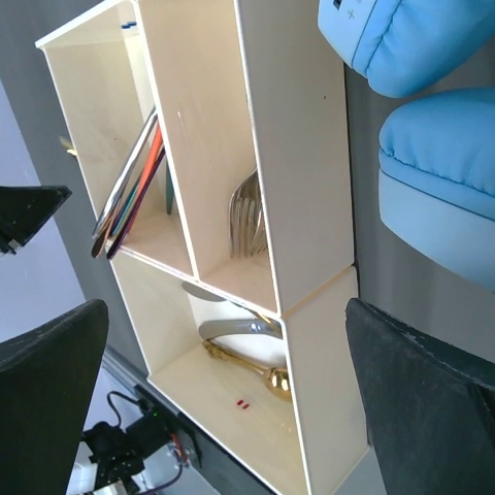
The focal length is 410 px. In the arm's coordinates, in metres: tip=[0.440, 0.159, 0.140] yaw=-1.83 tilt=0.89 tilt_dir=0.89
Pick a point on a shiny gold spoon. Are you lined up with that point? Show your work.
Shiny gold spoon: pixel (273, 376)
Going straight down, the gripper lands at: (396, 211)
Offset right in the picture ≈ -0.069 m
Offset up in the picture ≈ -0.185 m
Picture right, in the arm's axes = (cos(yaw), sin(yaw)) = (cos(-1.83), sin(-1.83)) = (-0.256, -0.967)
Picture up, in the arm's axes = (-sin(yaw), cos(yaw)) = (0.967, -0.256)
Move = offset right × picture right + offset up × picture up = -0.069 × (-0.256, -0.967) + (-0.185) × (0.967, -0.256) = (-0.161, 0.114) m
Target = tip + move = (0.440, 0.159) + (-0.161, 0.114) = (0.279, 0.273) m
Length of the move = √((-0.161)² + 0.114²) = 0.197 m
Lined up (within 0.02 m)? 0.197 ≥ 0.02, so no
